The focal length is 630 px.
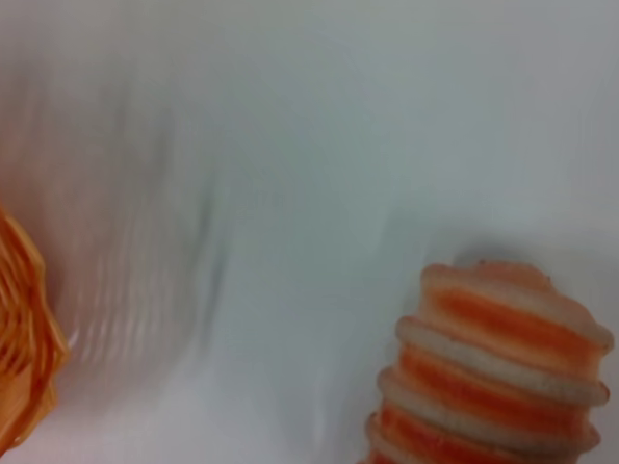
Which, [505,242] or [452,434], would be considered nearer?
[452,434]

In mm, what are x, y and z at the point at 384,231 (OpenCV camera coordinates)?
(25, 0, 209)

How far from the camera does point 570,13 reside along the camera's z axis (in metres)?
0.197

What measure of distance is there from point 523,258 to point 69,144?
0.165m

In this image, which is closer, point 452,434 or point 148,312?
point 452,434

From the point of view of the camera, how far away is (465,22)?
0.204 metres

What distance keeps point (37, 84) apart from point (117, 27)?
0.037m

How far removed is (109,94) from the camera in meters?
0.231

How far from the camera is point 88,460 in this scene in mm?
230

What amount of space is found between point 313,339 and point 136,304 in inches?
2.59

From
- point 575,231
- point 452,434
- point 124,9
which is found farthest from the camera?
point 124,9

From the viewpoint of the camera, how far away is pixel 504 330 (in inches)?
6.54

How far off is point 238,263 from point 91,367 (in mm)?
68

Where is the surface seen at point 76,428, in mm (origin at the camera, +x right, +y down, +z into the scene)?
(-85, 72, 231)

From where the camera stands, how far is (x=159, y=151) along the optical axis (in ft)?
0.743

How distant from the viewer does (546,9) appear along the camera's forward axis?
199mm

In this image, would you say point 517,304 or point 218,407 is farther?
point 218,407

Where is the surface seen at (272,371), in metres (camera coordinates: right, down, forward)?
(-0.013, 0.048, 0.216)

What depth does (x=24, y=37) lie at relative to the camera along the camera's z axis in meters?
0.239

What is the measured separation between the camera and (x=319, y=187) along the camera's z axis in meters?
0.214

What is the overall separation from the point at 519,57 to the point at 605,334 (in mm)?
88

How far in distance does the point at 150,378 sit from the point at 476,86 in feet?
0.491

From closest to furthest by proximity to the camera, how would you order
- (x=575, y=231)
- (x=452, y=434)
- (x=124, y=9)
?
(x=452, y=434) < (x=575, y=231) < (x=124, y=9)
